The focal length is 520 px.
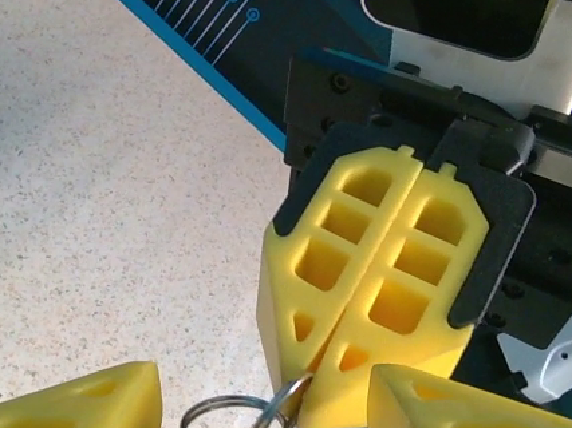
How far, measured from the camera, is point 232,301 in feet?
1.605

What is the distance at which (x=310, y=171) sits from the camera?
0.130 meters

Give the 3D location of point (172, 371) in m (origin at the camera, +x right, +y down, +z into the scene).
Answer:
(-0.088, 0.122, 0.402)

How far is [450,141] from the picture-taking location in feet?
0.433

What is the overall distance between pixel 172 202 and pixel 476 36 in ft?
1.378

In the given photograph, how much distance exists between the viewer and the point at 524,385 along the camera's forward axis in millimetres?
434

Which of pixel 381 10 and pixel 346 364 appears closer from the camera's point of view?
pixel 346 364

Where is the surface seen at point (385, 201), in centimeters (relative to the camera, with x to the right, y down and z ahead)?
(2.3, -0.3, 12.4)

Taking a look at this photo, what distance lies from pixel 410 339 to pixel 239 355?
368 millimetres

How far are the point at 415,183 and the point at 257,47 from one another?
0.631m

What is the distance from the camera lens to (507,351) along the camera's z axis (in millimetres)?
449

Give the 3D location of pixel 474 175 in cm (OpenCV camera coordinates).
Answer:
(4.5, -0.9, 12.6)

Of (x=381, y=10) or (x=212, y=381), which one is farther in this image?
(x=212, y=381)

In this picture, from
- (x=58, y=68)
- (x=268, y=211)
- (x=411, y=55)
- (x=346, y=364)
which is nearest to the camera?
(x=346, y=364)

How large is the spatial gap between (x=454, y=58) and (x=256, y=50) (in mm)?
602

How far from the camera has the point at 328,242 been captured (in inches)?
4.74

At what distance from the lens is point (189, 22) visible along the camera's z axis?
71.8 centimetres

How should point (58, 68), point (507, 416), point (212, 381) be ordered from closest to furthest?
point (507, 416), point (212, 381), point (58, 68)

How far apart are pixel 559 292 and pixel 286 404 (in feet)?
0.312

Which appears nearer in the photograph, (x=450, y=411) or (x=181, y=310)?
(x=450, y=411)

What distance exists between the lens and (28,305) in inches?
13.96

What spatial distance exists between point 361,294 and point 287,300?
0.63 inches

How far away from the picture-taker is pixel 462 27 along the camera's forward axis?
0.402 feet
